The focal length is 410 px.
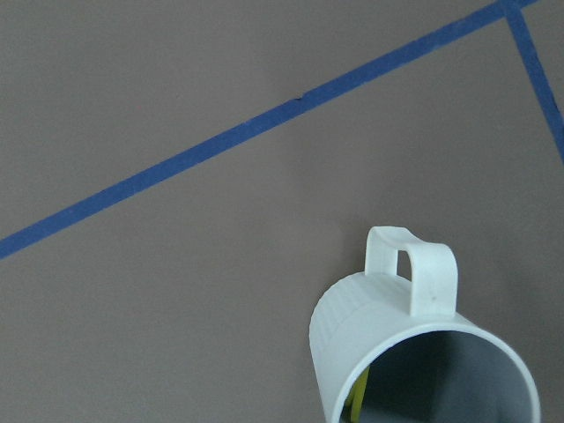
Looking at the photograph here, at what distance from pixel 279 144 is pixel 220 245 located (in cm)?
6.8

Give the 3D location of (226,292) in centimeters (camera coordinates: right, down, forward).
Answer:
(-3.3, 4.6, 24.3)

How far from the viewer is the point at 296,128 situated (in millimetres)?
235

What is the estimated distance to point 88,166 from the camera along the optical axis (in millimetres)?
231

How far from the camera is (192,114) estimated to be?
9.10 inches

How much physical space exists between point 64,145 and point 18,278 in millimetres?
82

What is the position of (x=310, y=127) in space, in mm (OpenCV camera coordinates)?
(16, -50, 235)

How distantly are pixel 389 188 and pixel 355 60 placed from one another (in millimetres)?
76

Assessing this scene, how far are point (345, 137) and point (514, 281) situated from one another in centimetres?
13.7

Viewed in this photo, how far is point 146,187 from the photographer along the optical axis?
0.234 metres

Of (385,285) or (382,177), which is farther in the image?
(382,177)

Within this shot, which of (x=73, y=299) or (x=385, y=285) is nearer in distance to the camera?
(x=385, y=285)

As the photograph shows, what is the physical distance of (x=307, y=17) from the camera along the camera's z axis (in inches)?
9.02

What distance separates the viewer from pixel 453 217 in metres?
0.245

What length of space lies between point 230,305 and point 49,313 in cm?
10.5

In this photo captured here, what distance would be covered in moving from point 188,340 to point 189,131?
4.83 inches

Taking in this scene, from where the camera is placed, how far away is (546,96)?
241 millimetres

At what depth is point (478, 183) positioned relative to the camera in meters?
0.244

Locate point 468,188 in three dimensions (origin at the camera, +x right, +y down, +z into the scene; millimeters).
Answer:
(110, -15, 244)

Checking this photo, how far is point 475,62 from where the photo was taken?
236mm
